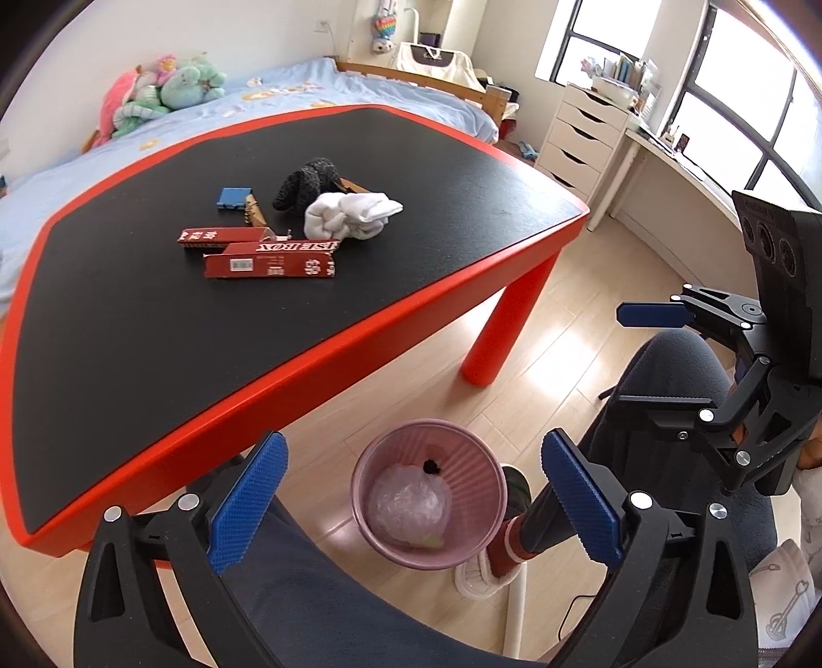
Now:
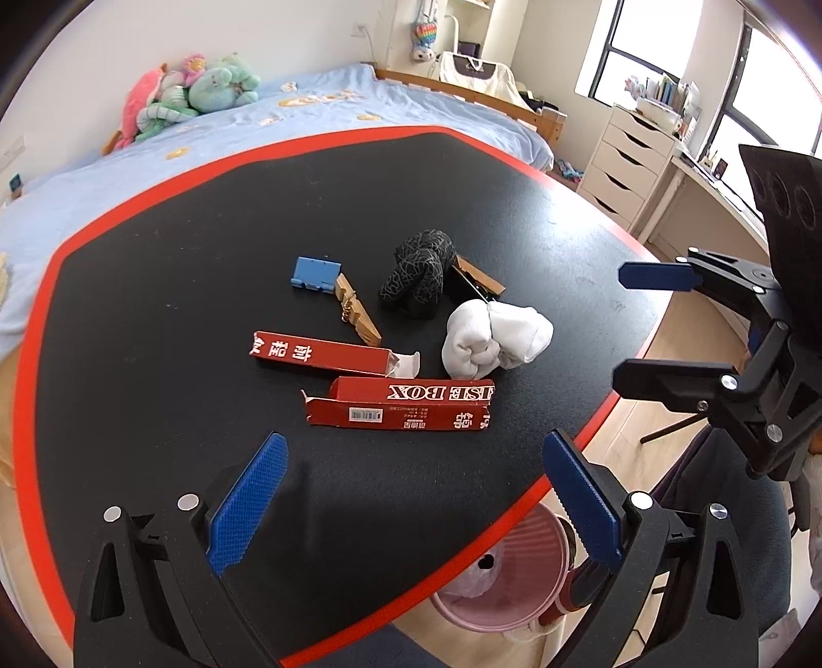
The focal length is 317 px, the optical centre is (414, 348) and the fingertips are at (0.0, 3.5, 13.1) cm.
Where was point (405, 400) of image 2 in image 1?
[268, 251]
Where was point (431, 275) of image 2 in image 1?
[304, 179]
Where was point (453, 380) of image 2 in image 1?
[308, 240]
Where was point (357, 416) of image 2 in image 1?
[236, 267]
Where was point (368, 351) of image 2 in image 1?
[253, 230]
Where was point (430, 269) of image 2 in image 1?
[302, 175]
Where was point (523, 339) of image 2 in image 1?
[359, 204]
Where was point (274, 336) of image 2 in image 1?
[195, 230]
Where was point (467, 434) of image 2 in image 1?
[320, 281]
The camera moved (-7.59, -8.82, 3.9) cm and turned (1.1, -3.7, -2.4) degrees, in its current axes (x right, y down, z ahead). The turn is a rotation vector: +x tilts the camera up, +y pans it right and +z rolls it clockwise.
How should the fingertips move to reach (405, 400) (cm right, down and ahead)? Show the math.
Same point in image 1: (268, 251)
Lens distortion: too large to triangulate
Depth ≈ 15.2 cm
Right of the camera = (x − centre x) × depth ÷ focal length = (405 − 414) × 15.2 ÷ 317 = -0.4 cm
Down from the camera = (y − centre y) × depth ÷ focal length = (400 − 348) × 15.2 ÷ 317 = 2.5 cm
Offset = (right, down, depth) − fingertips = (-0.4, 2.5, 15.2) − (0.0, 3.5, 13.1) = (-0.4, -1.0, 2.1) cm
Between the fingers? no
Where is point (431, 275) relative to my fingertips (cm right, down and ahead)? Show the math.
Same point in image 1: (304, 179)
Lens distortion: too large to triangulate
Depth ≈ 17.9 cm
Right of the camera = (x − centre x) × depth ÷ focal length = (431 − 414) × 17.9 ÷ 317 = 1.0 cm
Down from the camera = (y − centre y) × depth ÷ focal length = (275 − 348) × 17.9 ÷ 317 = -4.1 cm
Offset = (right, down, depth) − fingertips = (1.0, -4.1, 17.9) − (0.0, 3.5, 13.1) = (1.0, -7.6, 4.8) cm
Between the fingers? no
